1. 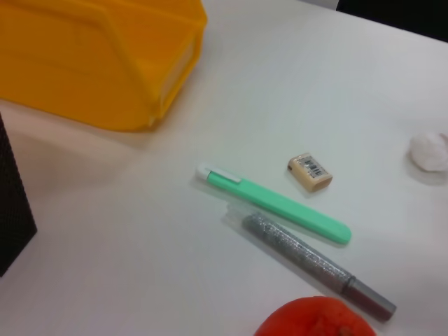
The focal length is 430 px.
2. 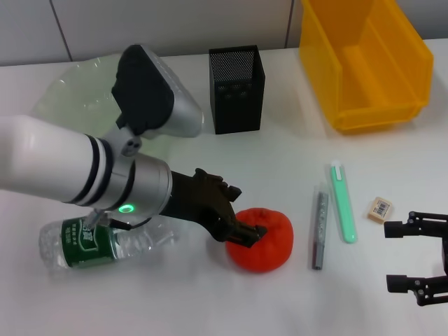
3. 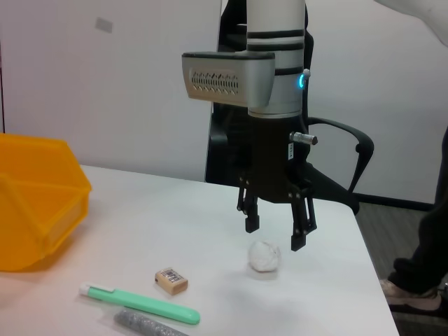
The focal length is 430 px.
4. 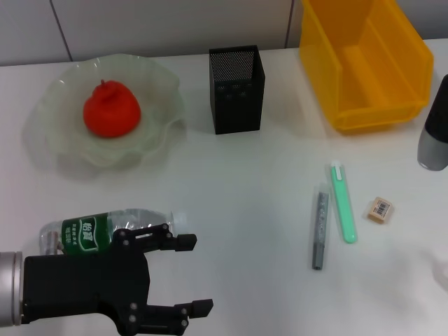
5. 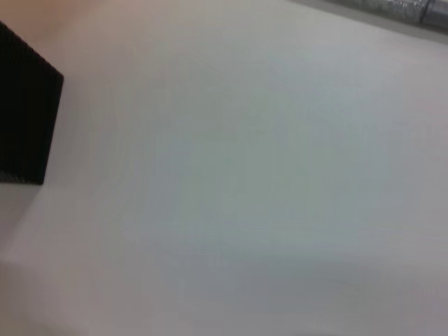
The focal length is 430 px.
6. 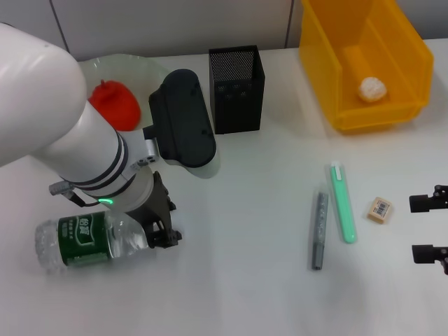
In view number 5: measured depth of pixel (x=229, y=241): 22.4 cm
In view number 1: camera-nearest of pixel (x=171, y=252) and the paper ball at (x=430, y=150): pixel (x=171, y=252)
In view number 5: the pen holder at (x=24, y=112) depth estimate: 23.1 cm
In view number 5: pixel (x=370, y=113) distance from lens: 22.8 cm
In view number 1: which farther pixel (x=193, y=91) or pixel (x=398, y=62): pixel (x=398, y=62)
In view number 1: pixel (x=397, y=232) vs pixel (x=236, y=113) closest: pixel (x=397, y=232)
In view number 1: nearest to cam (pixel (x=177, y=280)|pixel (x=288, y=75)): pixel (x=177, y=280)
